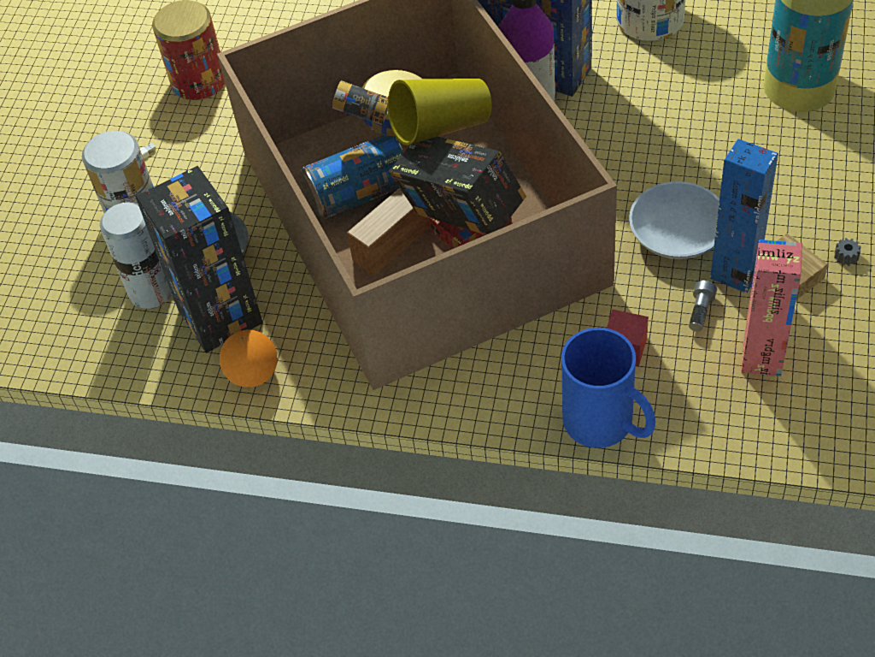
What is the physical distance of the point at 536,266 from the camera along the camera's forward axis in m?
1.548

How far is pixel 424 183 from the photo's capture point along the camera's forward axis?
1.581 meters

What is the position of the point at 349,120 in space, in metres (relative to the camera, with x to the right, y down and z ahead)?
(-0.110, -0.262, 1.824)

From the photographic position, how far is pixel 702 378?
155.9 centimetres

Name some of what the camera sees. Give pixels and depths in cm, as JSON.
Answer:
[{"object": "box", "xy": [458, 184], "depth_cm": 154.5}, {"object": "bowl", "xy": [675, 219], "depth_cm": 168.6}]

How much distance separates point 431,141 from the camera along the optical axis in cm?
161.3

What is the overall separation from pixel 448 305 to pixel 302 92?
0.394 m

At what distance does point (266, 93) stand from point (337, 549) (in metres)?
0.636

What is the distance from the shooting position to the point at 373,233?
1641 millimetres

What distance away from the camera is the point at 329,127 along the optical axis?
5.967 ft

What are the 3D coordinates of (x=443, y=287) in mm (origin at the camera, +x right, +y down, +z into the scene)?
(7, -43, 1502)

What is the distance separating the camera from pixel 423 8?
5.746 ft

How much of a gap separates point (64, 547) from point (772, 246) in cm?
77.0

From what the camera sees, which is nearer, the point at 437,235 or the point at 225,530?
the point at 225,530

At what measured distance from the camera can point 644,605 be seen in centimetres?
131.8

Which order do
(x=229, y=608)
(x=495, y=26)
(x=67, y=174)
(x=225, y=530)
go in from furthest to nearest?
(x=67, y=174) > (x=495, y=26) > (x=229, y=608) > (x=225, y=530)

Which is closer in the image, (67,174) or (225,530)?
(225,530)

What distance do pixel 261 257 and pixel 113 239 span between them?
0.199 m
